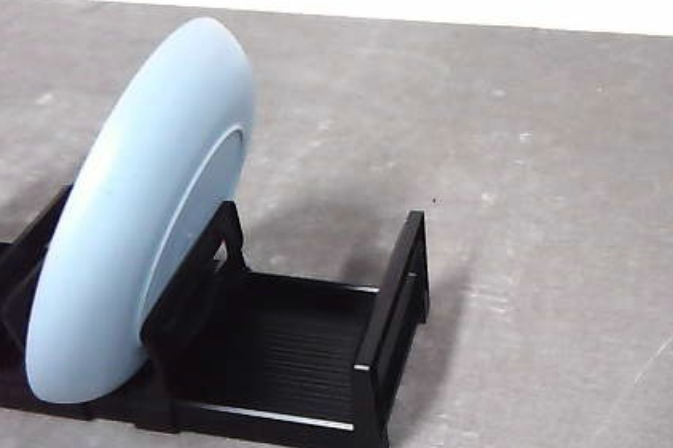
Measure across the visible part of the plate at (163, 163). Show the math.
Actual span ≈ 18.2 cm
Opposite edges: (42, 399), (232, 36)
Apparent span = sqrt((232 - 42)^2 + (399 - 36)^2) = 410 px
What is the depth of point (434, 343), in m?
0.436
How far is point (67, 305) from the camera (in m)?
0.278
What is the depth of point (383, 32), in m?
0.717
